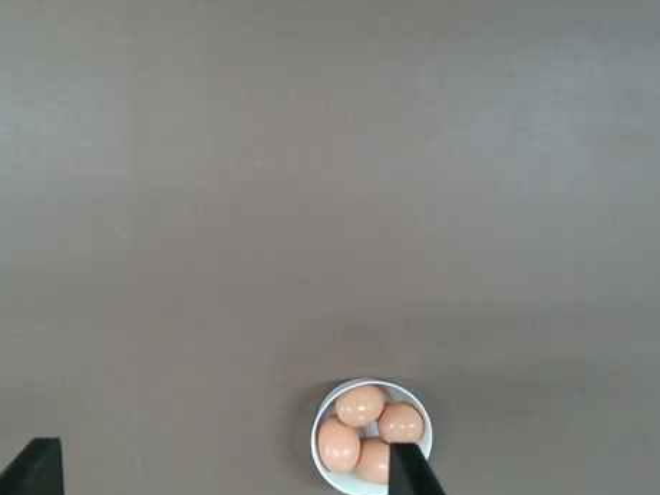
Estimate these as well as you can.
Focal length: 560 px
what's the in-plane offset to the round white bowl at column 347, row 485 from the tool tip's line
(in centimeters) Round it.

right: 9 centimetres / down: 21 centimetres

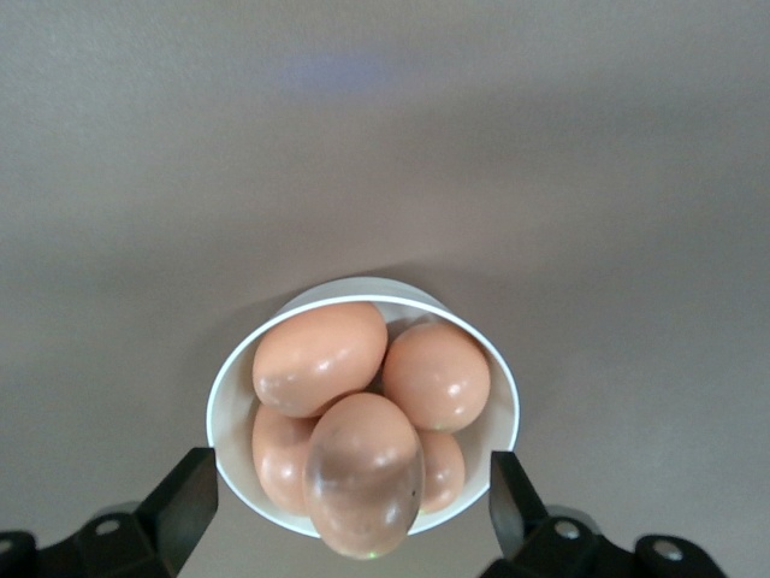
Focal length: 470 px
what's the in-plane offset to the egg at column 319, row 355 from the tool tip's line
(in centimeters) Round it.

left: 1 centimetre / up: 4 centimetres

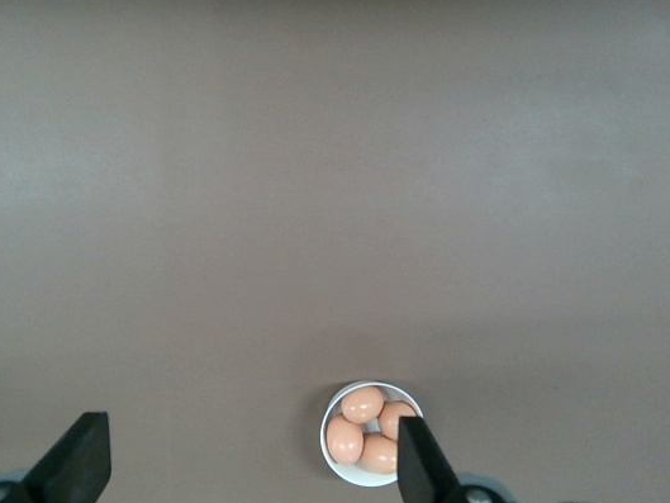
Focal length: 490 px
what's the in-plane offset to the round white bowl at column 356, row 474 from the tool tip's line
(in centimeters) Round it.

right: 9 centimetres / down: 23 centimetres

